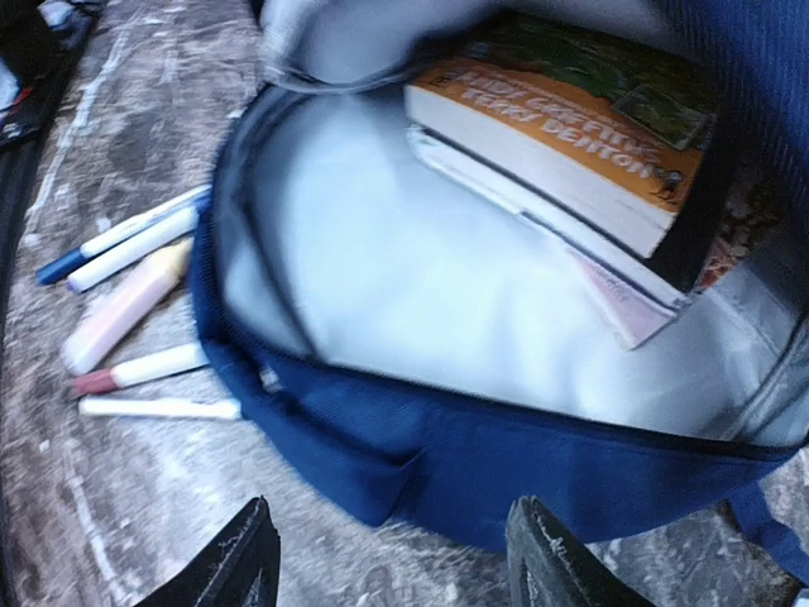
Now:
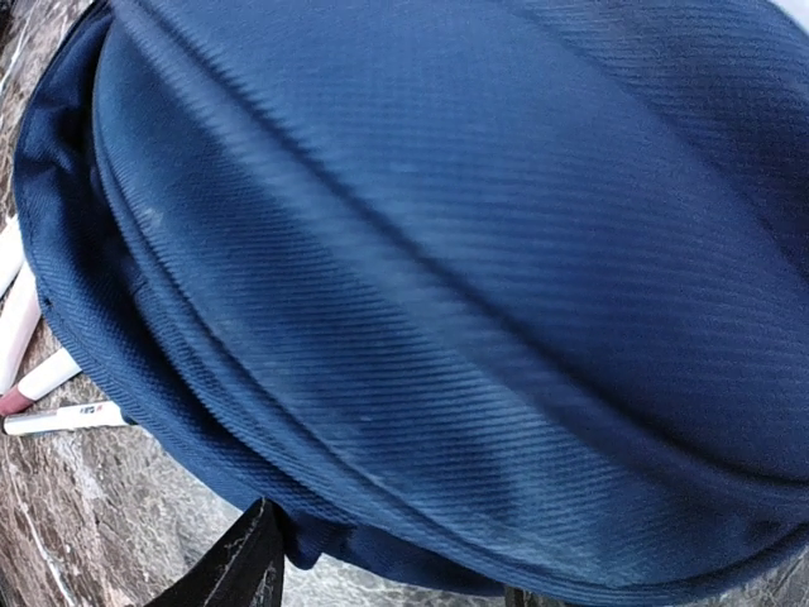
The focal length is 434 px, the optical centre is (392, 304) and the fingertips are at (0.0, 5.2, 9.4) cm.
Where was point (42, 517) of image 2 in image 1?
[100, 491]
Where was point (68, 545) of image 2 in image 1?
[129, 519]
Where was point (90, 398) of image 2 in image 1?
[195, 394]
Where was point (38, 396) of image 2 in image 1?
[127, 383]
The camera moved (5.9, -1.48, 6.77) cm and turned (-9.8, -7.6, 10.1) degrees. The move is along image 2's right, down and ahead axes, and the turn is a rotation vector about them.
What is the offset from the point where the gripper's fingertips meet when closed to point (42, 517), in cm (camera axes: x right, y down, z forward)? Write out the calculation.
Same point in image 1: (100, 491)
Lens distortion: too large to triangulate
Depth by eye ≈ 14.5 cm
Right of the camera ≈ -17.1 cm
Down from the camera ≈ 10.4 cm
From the fingertips = (right, down, depth) − fingertips = (-17.1, 10.4, 14.5) − (0.0, 5.2, 9.4) = (-17.1, 5.2, 5.1) cm
Between the fingers? no
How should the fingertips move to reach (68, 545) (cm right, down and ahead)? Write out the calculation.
Same point in image 1: (129, 519)
Lens distortion: too large to triangulate
Depth by eye ≈ 14.0 cm
Right of the camera ≈ -15.0 cm
Down from the camera ≈ 11.2 cm
From the fingertips = (right, down, depth) − fingertips = (-15.0, 11.2, 14.0) − (0.0, 5.2, 9.4) = (-15.0, 6.0, 4.6) cm
Between the fingers? no
